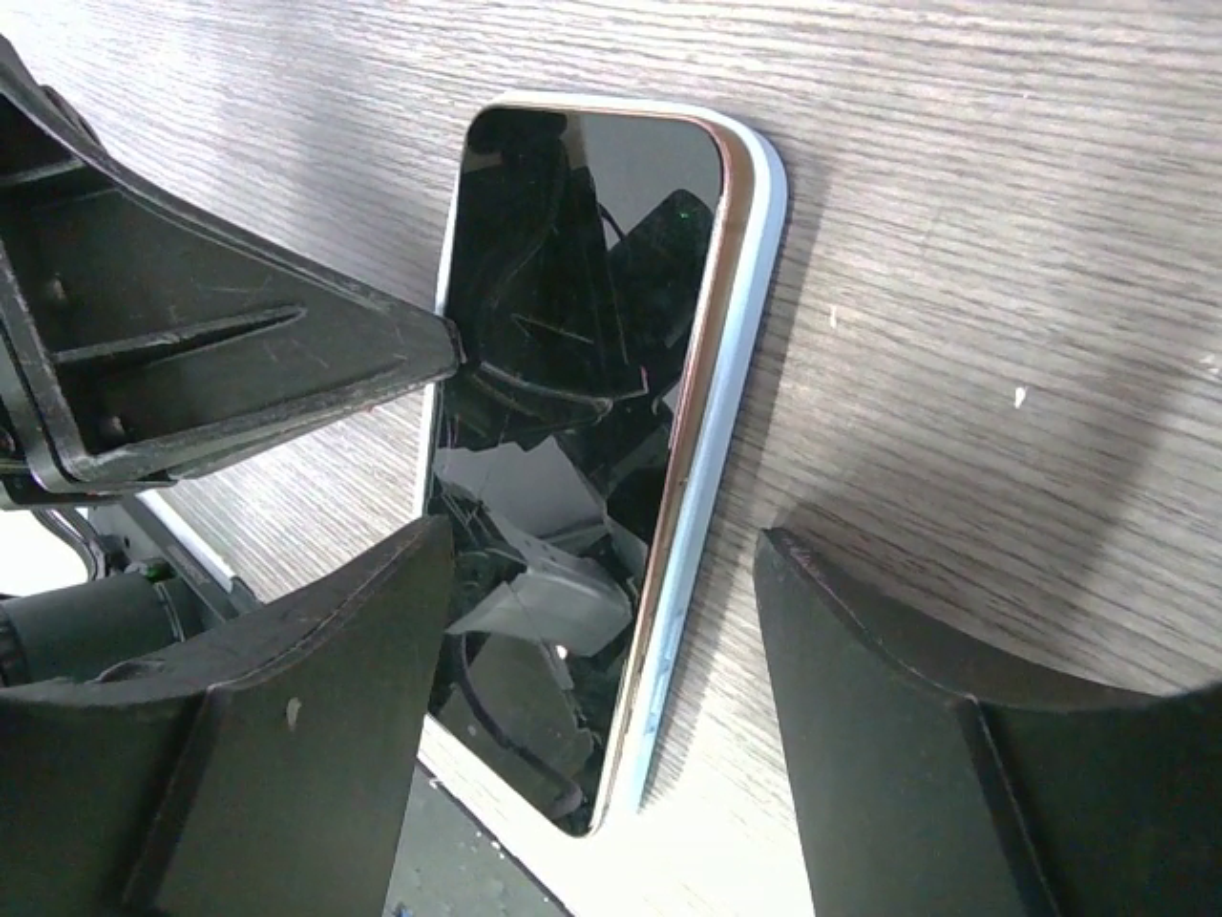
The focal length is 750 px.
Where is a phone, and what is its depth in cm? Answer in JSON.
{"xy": [613, 234], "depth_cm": 14.7}
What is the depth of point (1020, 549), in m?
0.123
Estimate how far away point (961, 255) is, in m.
0.122
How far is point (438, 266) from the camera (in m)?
0.202
